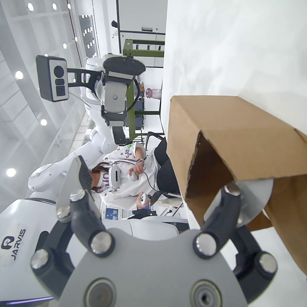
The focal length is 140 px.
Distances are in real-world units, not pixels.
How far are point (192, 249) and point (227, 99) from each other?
0.479 ft

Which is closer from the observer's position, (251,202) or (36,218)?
(251,202)

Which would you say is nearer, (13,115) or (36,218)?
(36,218)

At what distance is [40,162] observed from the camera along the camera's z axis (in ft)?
15.053

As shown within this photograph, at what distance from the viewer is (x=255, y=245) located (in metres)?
0.072

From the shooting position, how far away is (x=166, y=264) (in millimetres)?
57

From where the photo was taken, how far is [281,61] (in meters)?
0.096

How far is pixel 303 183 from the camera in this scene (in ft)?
0.303

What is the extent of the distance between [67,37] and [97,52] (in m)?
1.204

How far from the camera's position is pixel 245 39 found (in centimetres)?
12.8

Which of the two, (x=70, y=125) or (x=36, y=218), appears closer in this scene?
(x=36, y=218)

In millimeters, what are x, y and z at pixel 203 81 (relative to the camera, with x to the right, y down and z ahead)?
(87, -127, 232)

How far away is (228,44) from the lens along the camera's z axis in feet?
0.507

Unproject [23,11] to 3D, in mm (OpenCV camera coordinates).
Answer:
(-3723, -4002, 3332)

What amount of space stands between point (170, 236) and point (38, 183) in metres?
0.523

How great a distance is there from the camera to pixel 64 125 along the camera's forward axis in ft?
17.788

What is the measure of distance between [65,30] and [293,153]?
24.991ft
